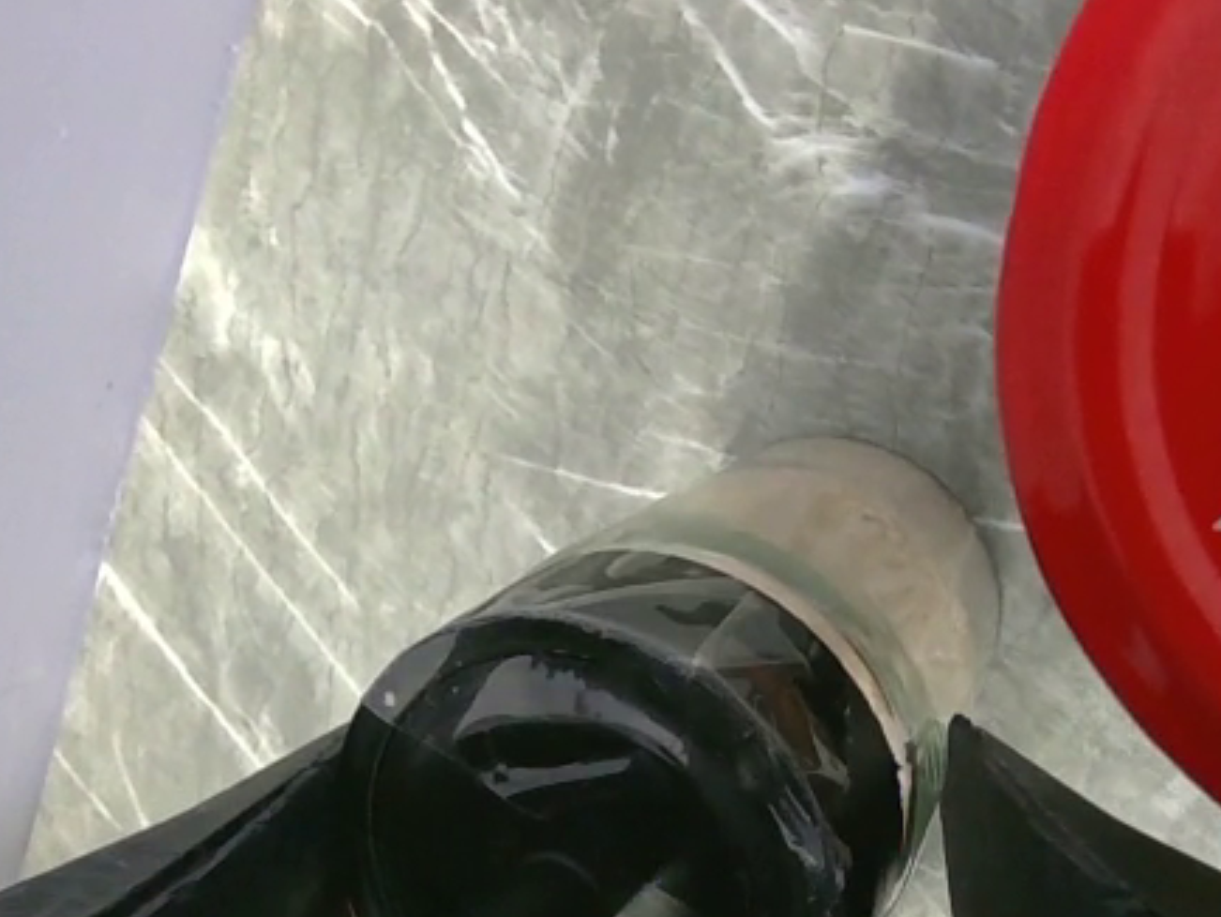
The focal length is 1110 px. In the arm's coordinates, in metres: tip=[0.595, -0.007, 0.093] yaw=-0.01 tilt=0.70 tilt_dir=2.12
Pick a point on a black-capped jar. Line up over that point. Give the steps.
Black-capped jar: pixel (623, 819)
Spot straight below the gripper: (659, 753)
Offset right in the picture ≈ 0.014 m (measured parallel to the ground, though from here the point appears left of the landing spot)
Offset up in the picture ≈ 0.009 m (measured parallel to the ground, though from here the point appears below the landing spot)
Picture right, in the arm's axes = (cos(yaw), sin(yaw)) = (cos(-0.01), sin(-0.01)) = (1.000, -0.010)
Picture up, in the arm's axes = (-sin(yaw), cos(yaw)) = (0.010, 1.000)
Move = offset right · picture right + offset up · picture up = 0.014 · (1.000, -0.010) + 0.009 · (0.010, 1.000) = (0.014, 0.009) m
Goal = tip + move = (0.595, -0.007) + (0.014, 0.009) = (0.609, 0.002) m
Distance to move = √(0.014² + 0.009²) = 0.017 m
Lined up before the move (within 0.02 m)? 0.017 < 0.02, so yes
